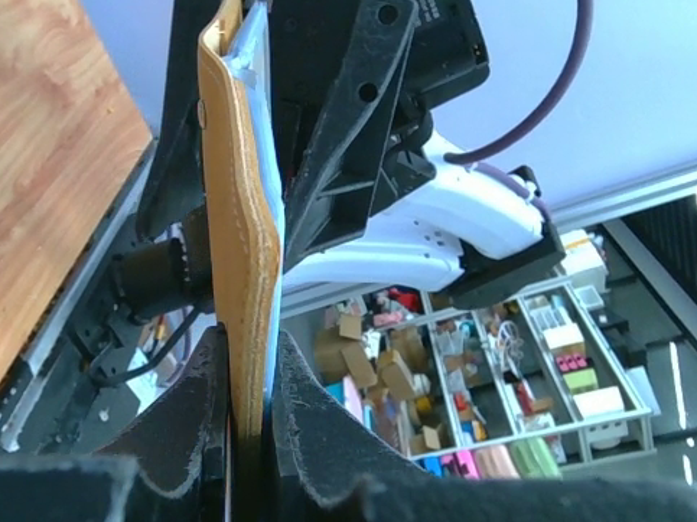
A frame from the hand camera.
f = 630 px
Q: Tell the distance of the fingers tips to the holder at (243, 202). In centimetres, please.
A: 5.3
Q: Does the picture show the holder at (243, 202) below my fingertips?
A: no
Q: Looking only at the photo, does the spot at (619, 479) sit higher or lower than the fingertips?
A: lower
